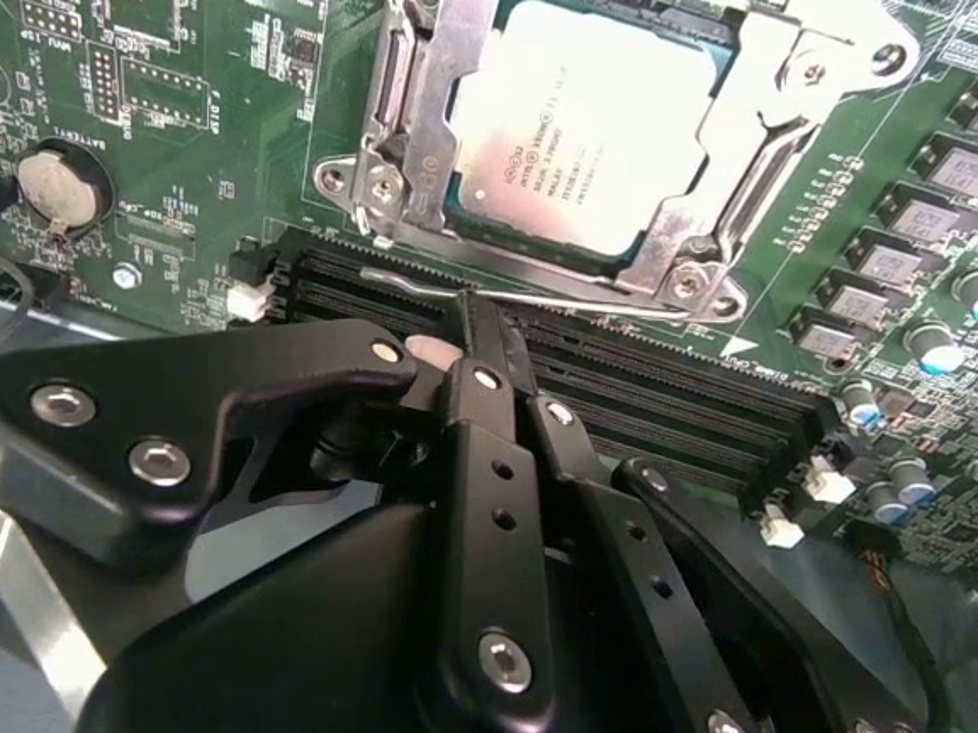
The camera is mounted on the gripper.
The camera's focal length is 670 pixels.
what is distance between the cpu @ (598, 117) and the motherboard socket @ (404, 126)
approximately 3.9 centimetres
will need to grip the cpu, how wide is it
approximately 4.9 centimetres
